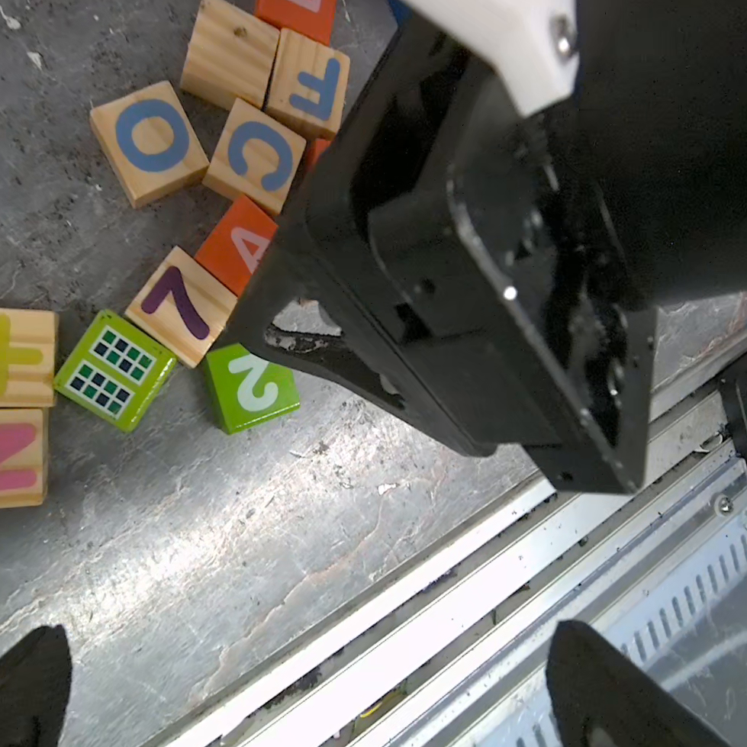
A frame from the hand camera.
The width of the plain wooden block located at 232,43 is 1.2 in.
